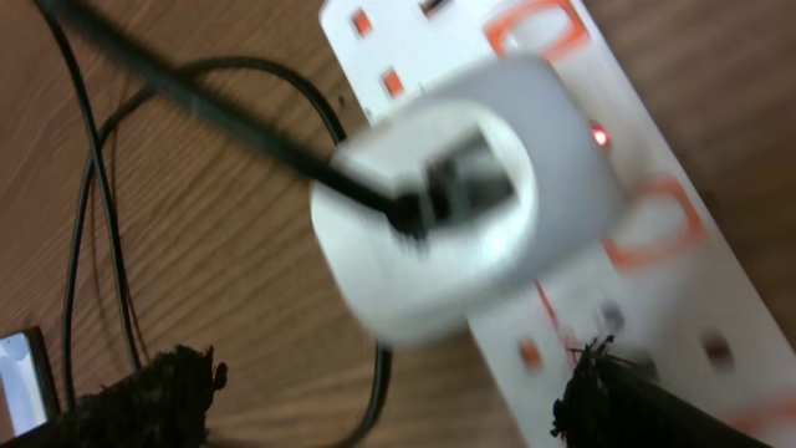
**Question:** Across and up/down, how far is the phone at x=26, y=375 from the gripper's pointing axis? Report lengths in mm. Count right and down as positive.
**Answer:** (-288, 167)

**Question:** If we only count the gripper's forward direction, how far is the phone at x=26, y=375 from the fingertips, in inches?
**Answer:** 6.3

